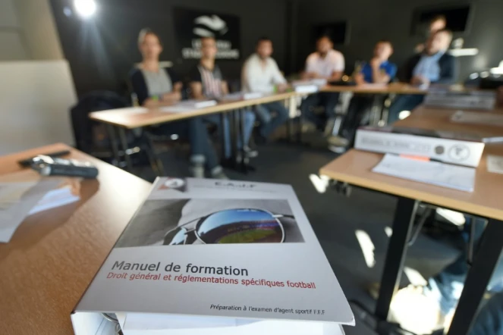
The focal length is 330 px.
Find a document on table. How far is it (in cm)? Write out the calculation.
Position in the image: (428, 172)
Edge pixels: (378, 164), (474, 180)
Apparent span = sqrt((474 - 378)**2 + (180 - 164)**2) = 97 px
True span ~ 25.5 cm
Distance = focal length * true span / apparent span = 330 * 25.5 / 97 = 86.8 cm
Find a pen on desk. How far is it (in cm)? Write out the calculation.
Position in the image: (420, 158)
Edge pixels: (398, 155), (443, 161)
Apparent span = sqrt((443 - 398)**2 + (161 - 155)**2) = 45 px
True span ~ 12.8 cm
Distance = focal length * true span / apparent span = 330 * 12.8 / 45 = 93.9 cm
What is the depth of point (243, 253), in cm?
53.9
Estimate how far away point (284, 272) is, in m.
0.51
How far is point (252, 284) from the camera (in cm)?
49.2
